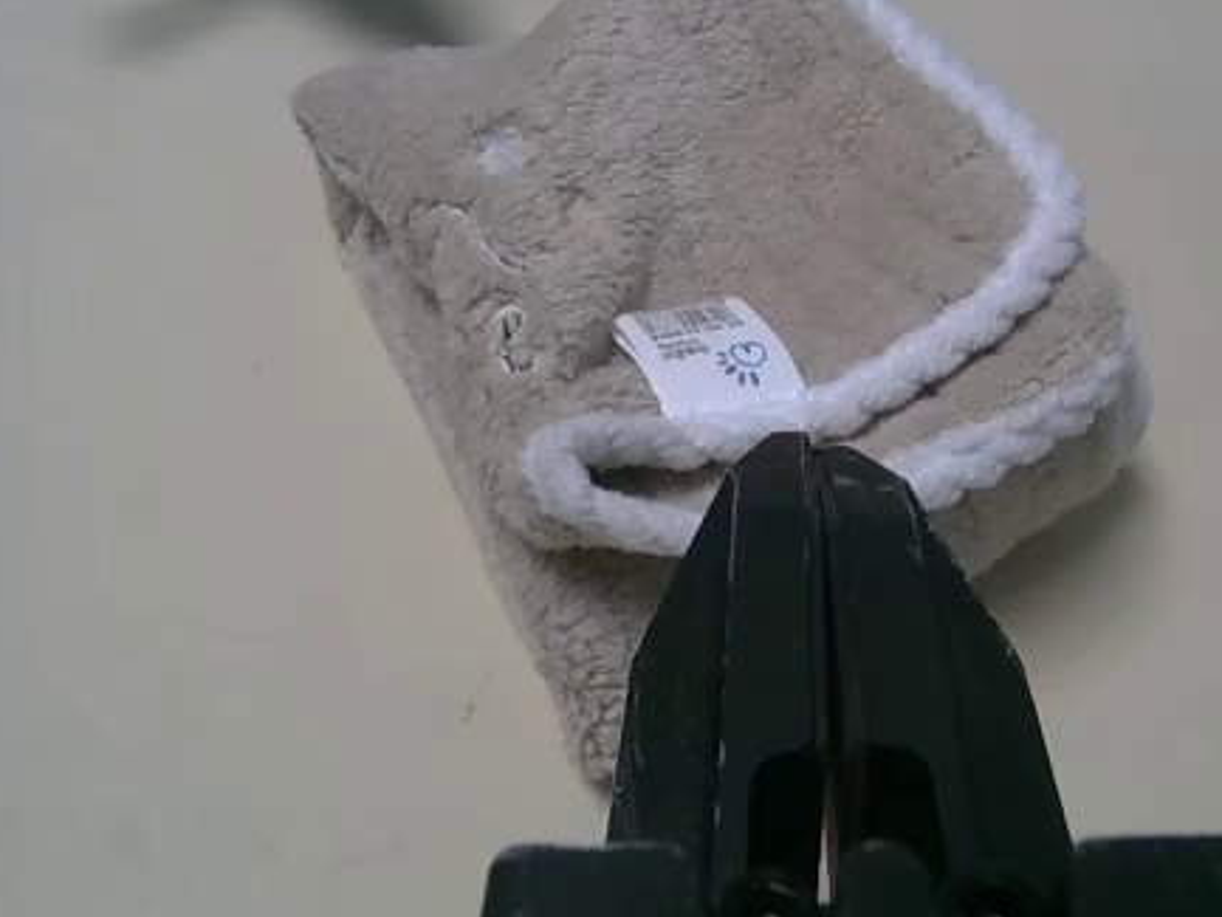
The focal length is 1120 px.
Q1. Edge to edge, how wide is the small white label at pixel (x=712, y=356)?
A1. Somewhere near 0.024 metres.

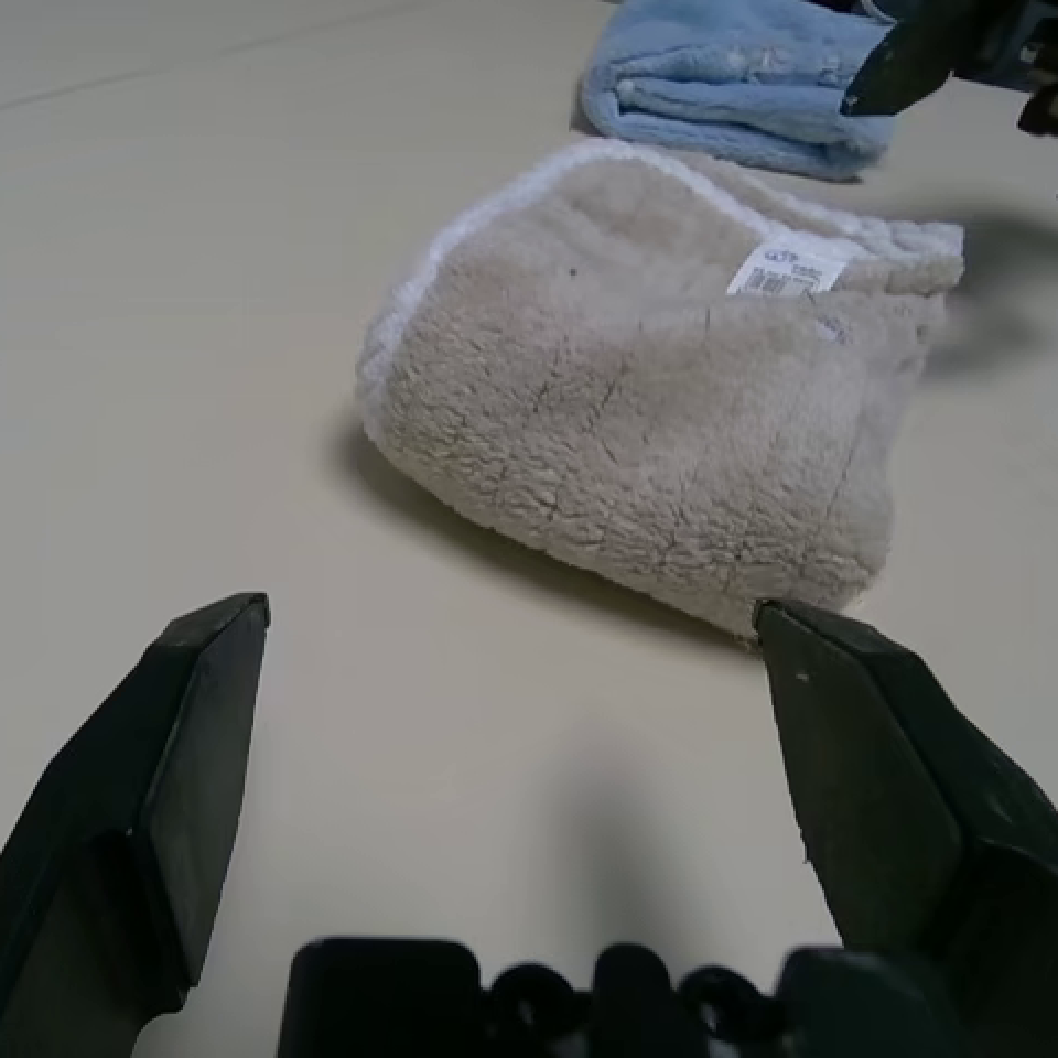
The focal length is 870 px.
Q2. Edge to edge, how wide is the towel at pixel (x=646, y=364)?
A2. Somewhere near 0.120 metres.

